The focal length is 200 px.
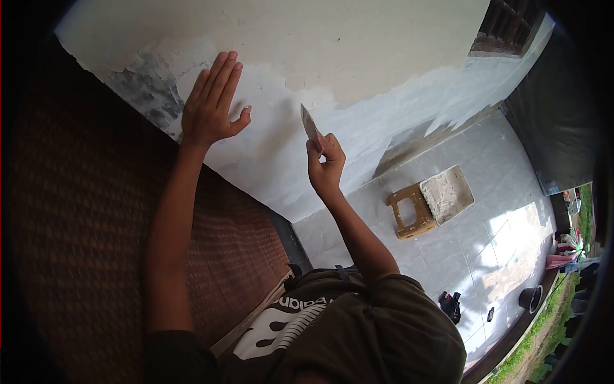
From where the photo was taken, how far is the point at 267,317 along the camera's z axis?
0.29 meters

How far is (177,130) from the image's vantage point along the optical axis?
0.29 m

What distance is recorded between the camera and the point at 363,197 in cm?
155.2

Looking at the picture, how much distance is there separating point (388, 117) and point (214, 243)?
774mm

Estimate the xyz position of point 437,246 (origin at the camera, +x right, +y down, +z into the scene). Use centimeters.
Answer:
(109.8, 42.1, 135.0)

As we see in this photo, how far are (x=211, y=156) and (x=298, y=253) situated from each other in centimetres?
128.6

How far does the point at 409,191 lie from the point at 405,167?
1.716 feet

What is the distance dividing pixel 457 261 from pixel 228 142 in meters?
1.89

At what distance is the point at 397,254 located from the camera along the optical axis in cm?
137.5

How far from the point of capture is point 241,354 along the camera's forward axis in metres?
0.20

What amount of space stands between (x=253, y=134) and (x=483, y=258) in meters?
2.19

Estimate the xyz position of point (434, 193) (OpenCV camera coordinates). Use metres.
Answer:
(0.768, -0.021, 0.998)

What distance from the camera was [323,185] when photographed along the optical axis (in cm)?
36.7

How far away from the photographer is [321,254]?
1.41 m

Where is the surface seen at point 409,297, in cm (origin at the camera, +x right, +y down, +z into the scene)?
(16.5, 16.0, 25.2)

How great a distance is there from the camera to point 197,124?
0.27m

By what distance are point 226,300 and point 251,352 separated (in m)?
0.32

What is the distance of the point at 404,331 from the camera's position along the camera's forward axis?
0.547 ft
